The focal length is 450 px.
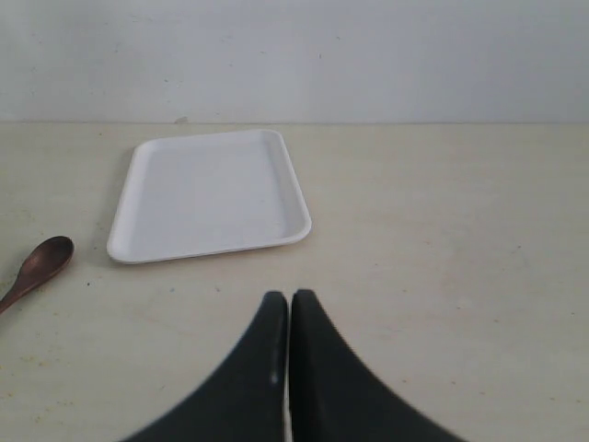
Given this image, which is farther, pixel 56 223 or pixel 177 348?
pixel 56 223

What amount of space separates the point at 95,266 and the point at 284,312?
1.213 ft

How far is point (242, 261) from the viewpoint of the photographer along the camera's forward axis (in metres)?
0.422

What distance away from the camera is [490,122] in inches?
26.01

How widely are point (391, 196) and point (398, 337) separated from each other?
197mm

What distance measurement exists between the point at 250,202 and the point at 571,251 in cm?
31.8

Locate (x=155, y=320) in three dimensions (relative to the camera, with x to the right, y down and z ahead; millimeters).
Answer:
(-110, 95, 365)

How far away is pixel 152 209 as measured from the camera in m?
0.496

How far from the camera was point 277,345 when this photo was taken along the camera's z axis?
0.288 ft

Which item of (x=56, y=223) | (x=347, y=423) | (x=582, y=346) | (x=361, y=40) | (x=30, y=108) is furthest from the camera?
(x=30, y=108)

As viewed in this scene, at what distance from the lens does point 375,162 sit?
0.574 m

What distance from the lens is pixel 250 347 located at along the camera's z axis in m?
0.086

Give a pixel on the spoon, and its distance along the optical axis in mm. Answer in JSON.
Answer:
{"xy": [41, 262], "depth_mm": 411}

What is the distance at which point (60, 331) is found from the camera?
35.9 centimetres

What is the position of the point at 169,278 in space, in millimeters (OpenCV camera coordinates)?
(-109, 68, 405)

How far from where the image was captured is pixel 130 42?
62.7 centimetres

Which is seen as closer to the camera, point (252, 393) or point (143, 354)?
point (252, 393)

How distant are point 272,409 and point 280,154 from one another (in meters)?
0.526

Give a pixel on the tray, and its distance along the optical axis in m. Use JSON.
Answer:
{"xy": [213, 193], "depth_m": 0.520}
